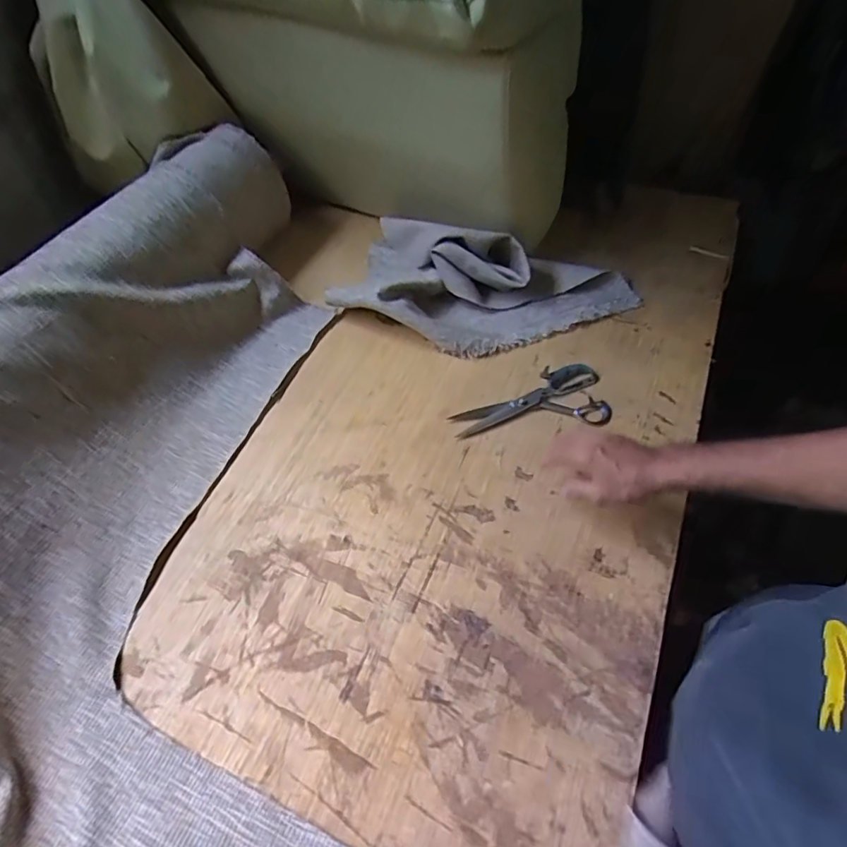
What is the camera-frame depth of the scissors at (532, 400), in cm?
81.9
